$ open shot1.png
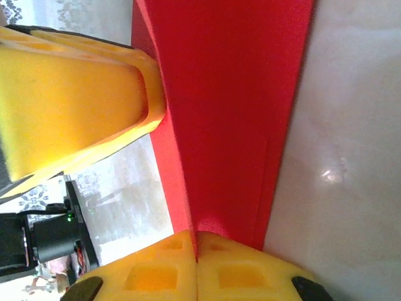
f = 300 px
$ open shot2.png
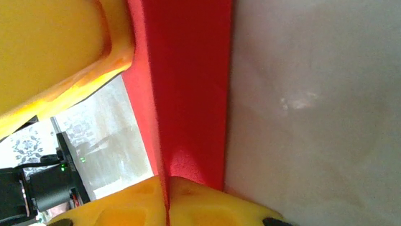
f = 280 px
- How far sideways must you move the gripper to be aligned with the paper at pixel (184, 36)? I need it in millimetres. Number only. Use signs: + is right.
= +2
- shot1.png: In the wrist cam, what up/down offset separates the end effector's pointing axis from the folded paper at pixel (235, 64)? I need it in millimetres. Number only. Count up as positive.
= +58
